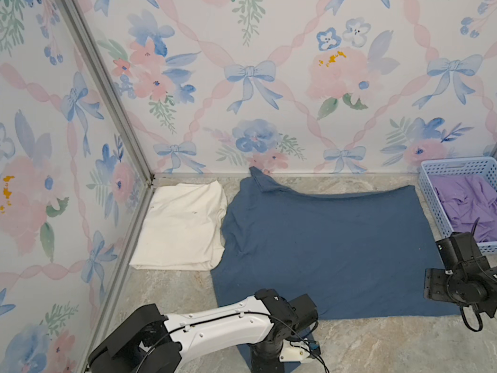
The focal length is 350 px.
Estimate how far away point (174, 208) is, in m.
1.116
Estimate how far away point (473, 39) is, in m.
0.909
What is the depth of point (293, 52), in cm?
94.0
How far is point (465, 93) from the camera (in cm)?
103.1
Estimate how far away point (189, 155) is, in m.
1.208
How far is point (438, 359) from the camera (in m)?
0.850
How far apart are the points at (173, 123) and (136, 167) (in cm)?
21.4
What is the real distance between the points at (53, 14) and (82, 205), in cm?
44.0
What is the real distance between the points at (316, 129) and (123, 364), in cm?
86.5
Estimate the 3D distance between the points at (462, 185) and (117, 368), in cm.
107.9
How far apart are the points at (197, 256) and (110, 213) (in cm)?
30.3
